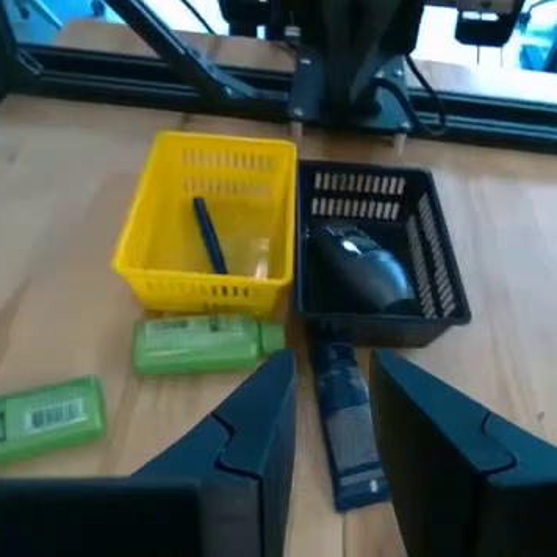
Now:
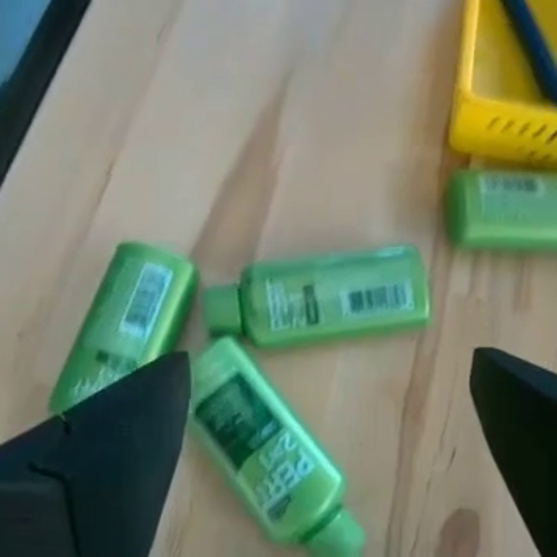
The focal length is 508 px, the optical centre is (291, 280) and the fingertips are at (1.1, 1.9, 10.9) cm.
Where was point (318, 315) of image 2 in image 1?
[5, 433]
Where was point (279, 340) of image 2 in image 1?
out of view
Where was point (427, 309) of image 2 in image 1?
[99, 418]
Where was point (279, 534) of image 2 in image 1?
out of view
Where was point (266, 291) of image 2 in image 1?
out of view
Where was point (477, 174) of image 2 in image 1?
[147, 321]
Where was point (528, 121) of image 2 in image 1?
[168, 280]
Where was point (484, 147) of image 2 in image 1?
[159, 303]
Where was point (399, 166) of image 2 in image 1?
[111, 325]
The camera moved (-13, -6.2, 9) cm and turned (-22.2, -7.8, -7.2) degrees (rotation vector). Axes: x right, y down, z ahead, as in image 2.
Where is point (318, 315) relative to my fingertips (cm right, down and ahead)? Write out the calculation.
Match in image 1: (5, 433)
Lens distortion: small
With the camera's turn undone = (5, 433) rotated by (22.2, 7.8, 7.2) degrees = (93, 199)
Shift in x = 93 − 318 = -225 px
Pixels from centre = 93 − 291 = -198 px
Depth = (focal length × move right − pixels from centre × move ahead) / shift = (508 × (-13) − (-198) × 9) / (-225) = (-6604 − (-1782)) / (-225) = -4822 / (-225) = 21.4 cm
Right of the camera = (x − centre x) × depth / focal length = (318 − 291) × 21.4 / 508 = 1.1 cm
Down from the camera = (y − centre y) × depth / focal length = (315 − 280) × 21.4 / 508 = 1.5 cm
From the fingertips = (right, down, depth) − fingertips = (1.1, 1.5, 21.4) − (1.1, 1.9, 10.9) = (0.0, -0.4, 10.5) cm
Between the fingers? no
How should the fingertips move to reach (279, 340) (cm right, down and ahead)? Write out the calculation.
Match in image 1: out of view, so can't triangulate
Depth by eye ≈ 21.4 cm
Right of the camera = (x − centre x) × depth / focal length = (279 − 291) × 21.4 / 508 = -0.5 cm
Down from the camera = (y − centre y) × depth / focal length = (340 − 280) × 21.4 / 508 = 2.5 cm
From the fingertips = (right, down, depth) − fingertips = (-0.5, 2.5, 21.4) − (1.1, 1.9, 10.9) = (-1.6, 0.6, 10.5) cm
Between the fingers? no
